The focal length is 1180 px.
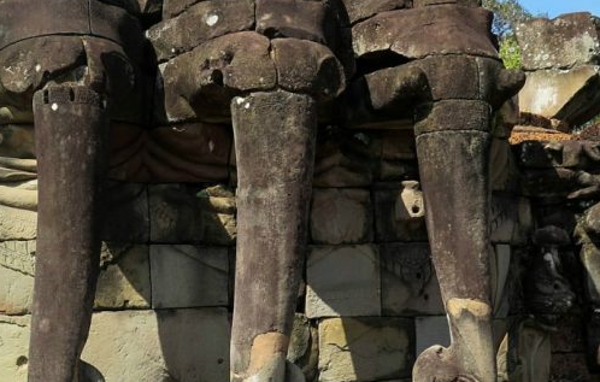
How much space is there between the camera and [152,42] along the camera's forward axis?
6889 millimetres

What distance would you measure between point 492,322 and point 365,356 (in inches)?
42.7

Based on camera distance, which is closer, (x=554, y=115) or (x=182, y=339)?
(x=182, y=339)

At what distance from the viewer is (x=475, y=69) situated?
6.49 m

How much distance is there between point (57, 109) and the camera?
20.0 ft

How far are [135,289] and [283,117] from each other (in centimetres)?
165

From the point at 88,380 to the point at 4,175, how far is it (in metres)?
1.60

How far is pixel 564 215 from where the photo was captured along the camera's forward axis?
8378 millimetres

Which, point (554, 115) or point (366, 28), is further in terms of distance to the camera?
point (554, 115)

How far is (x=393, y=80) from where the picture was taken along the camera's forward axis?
6633 millimetres

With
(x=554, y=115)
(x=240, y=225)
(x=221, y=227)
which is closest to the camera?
(x=240, y=225)

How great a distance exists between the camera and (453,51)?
6.55 meters

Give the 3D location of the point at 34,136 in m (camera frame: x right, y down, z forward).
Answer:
(-1.49, -0.30, 6.68)

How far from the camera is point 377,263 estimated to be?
738 centimetres

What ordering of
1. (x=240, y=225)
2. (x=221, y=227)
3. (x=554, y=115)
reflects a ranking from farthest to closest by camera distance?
(x=554, y=115) > (x=221, y=227) > (x=240, y=225)

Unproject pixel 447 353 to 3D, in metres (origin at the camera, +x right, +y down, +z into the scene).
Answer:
(0.79, 0.87, 6.26)

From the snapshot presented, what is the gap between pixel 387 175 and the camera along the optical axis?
292 inches

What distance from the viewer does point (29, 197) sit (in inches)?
276

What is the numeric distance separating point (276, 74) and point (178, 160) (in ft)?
4.23

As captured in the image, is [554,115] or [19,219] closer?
[19,219]

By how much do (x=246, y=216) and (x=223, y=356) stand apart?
4.56ft

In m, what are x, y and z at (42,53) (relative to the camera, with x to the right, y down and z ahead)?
(-1.34, -0.71, 6.22)

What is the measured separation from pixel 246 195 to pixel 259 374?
36.3 inches
